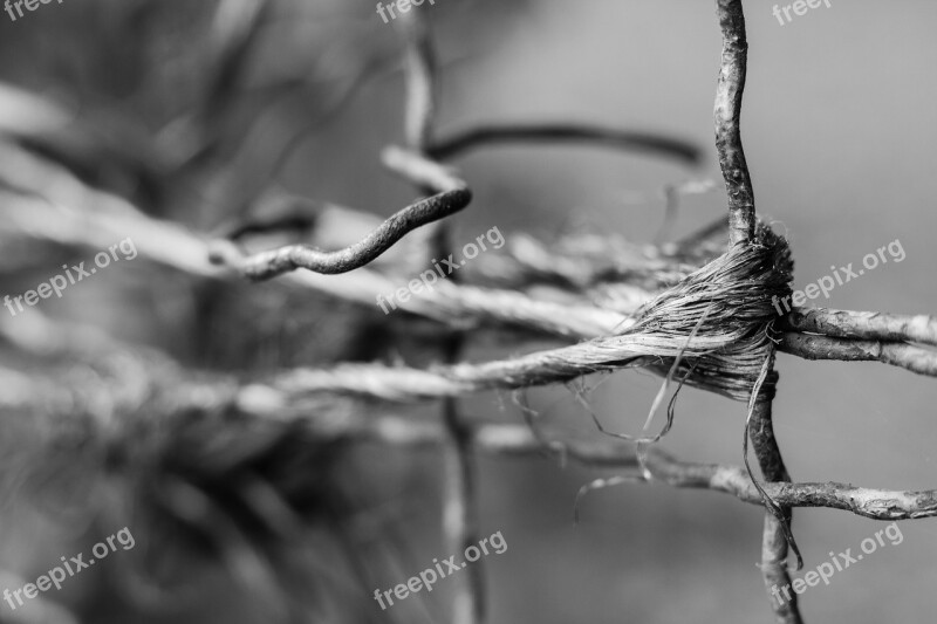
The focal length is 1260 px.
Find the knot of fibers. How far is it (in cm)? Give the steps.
Pixel: (652, 338)
Edges: (273, 384), (790, 293)
Span in the image = √((790 − 273)² + (384 − 293)²) = 525 px
Physical span ≈ 5.0 cm
Depth = focal length × physical span / span in the image = 1260 × 5.0 / 525 = 12.0 cm
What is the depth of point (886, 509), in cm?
11.3
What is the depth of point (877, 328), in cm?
11.3
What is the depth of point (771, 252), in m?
0.117
